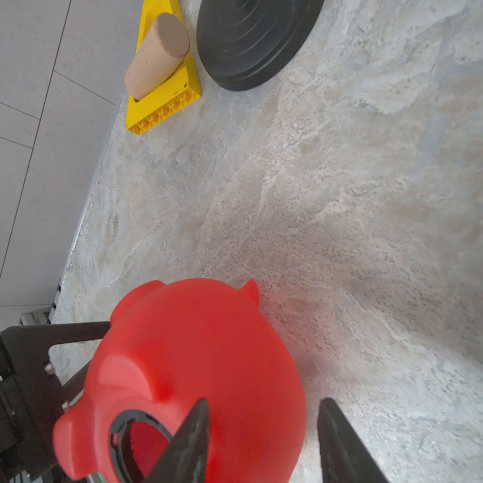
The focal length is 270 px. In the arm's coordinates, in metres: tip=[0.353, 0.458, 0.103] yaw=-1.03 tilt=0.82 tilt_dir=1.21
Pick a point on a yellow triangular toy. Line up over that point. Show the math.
Yellow triangular toy: at (162, 100)
Where the gripper would land: (343, 363)
Error right in the picture ≈ -0.160 m
Error up in the picture ≈ 0.213 m
Picture right, in the arm's axes = (cos(yaw), sin(yaw)) = (cos(-1.03), sin(-1.03)) = (0.515, -0.857)
Picture up, in the arm's axes = (-sin(yaw), cos(yaw)) = (0.857, 0.515)
Move = error right × picture right + error up × picture up = -0.160 × (0.515, -0.857) + 0.213 × (0.857, 0.515) = (0.100, 0.247) m
Goal = tip + move = (0.353, 0.458) + (0.100, 0.247) = (0.453, 0.705) m
Distance to move = √(0.100² + 0.247²) = 0.266 m
Lined up already (within 0.02 m)? 0.266 ≥ 0.02, so no
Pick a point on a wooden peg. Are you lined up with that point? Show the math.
Wooden peg: at (155, 58)
Where the gripper would land: (343, 363)
Error right in the picture ≈ -0.137 m
Error up in the picture ≈ 0.223 m
Picture right, in the arm's axes = (cos(yaw), sin(yaw)) = (cos(-1.03), sin(-1.03)) = (0.515, -0.857)
Picture up, in the arm's axes = (-sin(yaw), cos(yaw)) = (0.857, 0.515)
Move = error right × picture right + error up × picture up = -0.137 × (0.515, -0.857) + 0.223 × (0.857, 0.515) = (0.121, 0.232) m
Goal = tip + move = (0.353, 0.458) + (0.121, 0.232) = (0.474, 0.690) m
Distance to move = √(0.121² + 0.232²) = 0.262 m
Lined up (within 0.02 m)? 0.262 ≥ 0.02, so no
